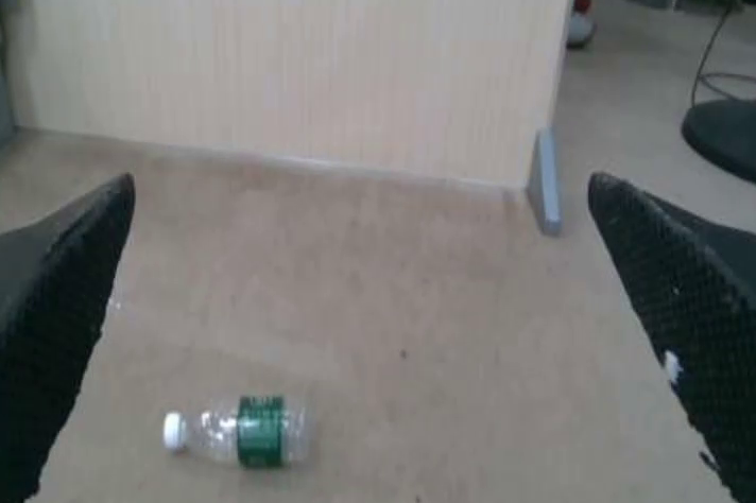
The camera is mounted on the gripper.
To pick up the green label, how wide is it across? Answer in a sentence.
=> To fit around the green label, the fingers should spread 5.4 centimeters.
